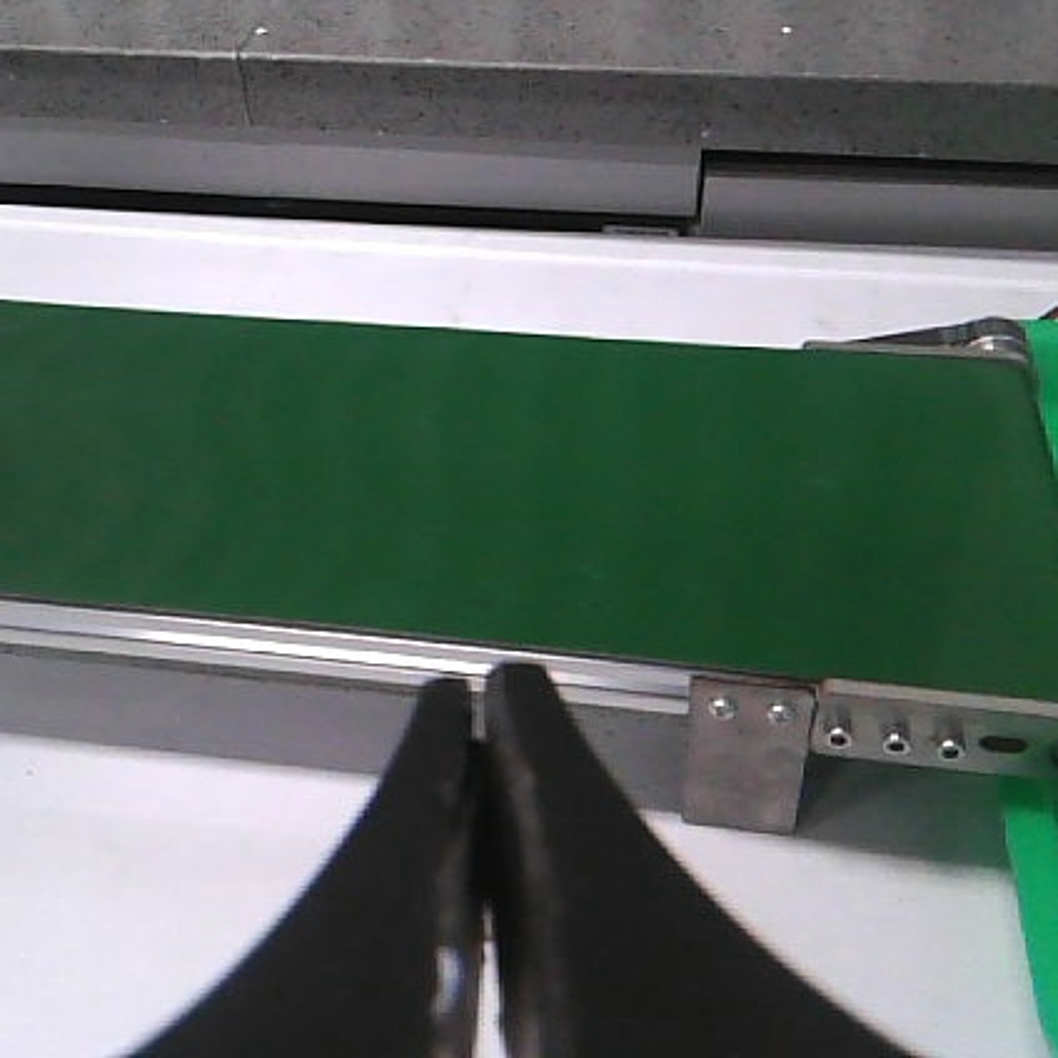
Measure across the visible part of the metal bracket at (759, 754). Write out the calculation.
Actual size ≈ 3.3 cm
Endpoints: (687, 749), (806, 758)
Apparent size = √((806 − 687)² + (758 − 749)²) = 119 px
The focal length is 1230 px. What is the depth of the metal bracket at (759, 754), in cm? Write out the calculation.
Depth = focal length × actual size ÷ apparent size = 1230 × 3.3 ÷ 119 = 34.1 cm
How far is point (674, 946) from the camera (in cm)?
6.9
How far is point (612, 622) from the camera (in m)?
0.355
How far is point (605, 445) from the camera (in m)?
0.412
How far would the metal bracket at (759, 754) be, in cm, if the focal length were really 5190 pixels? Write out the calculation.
Depth = focal length × actual size ÷ apparent size = 5190 × 3.3 ÷ 119 = 143.9 cm
